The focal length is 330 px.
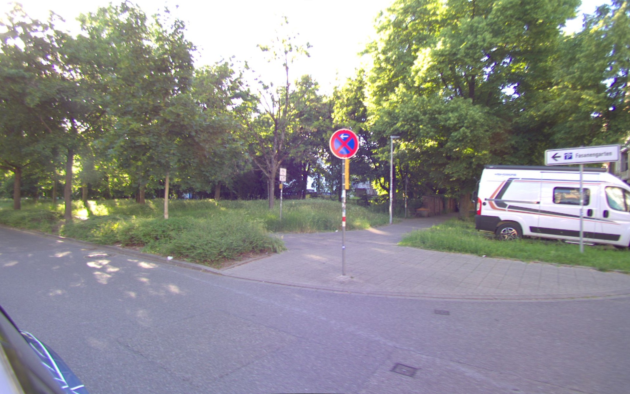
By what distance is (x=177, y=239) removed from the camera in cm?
872

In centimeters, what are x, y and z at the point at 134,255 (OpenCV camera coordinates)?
(-498, 163, 926)

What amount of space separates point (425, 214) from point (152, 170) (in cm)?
2235

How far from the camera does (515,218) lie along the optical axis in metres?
10.6

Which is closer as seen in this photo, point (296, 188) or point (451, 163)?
point (451, 163)

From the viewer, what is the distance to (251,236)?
28.6 feet

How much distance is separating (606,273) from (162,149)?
11.6m

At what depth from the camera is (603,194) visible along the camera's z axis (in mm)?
9644

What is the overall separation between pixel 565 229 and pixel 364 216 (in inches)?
338

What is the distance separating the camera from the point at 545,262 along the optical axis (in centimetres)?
802

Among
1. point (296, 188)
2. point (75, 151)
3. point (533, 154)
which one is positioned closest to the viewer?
point (75, 151)

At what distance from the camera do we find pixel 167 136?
1022cm

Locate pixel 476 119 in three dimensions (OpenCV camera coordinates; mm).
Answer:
(7422, -3320, 14568)

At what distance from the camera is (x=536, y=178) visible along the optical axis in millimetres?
10435

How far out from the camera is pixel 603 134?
48.6ft

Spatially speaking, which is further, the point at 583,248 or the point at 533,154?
the point at 533,154

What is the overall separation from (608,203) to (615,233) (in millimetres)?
861

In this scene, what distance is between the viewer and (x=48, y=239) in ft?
45.9

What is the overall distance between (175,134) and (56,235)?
775cm

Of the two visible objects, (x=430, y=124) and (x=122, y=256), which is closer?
(x=122, y=256)

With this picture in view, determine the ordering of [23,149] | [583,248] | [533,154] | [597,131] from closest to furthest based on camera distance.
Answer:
[583,248], [597,131], [23,149], [533,154]

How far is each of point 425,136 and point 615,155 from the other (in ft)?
29.2

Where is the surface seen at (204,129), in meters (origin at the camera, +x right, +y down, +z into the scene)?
(-3.50, -2.14, 10.88)
